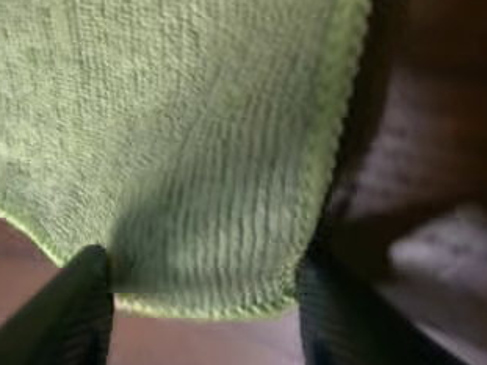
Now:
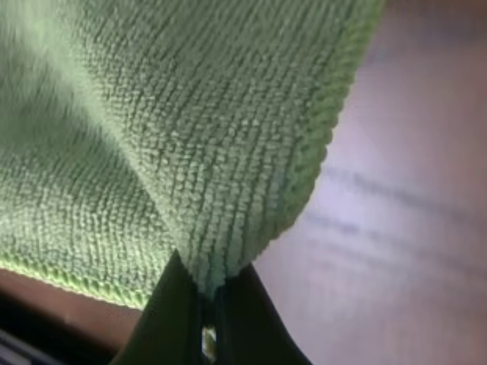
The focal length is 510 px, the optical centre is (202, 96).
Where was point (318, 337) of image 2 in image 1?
out of view
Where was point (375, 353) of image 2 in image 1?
out of view
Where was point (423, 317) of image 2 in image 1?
out of view
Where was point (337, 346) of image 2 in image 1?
out of view
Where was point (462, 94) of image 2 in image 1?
out of view
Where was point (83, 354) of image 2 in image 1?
out of view
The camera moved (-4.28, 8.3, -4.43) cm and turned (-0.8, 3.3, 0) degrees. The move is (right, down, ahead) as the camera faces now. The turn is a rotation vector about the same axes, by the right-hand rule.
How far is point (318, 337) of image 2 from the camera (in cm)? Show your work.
Same point in image 1: out of view, so can't triangulate
Depth ~ 21.2 cm
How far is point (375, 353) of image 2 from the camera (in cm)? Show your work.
Same point in image 1: out of view, so can't triangulate
Depth ~ 20.0 cm
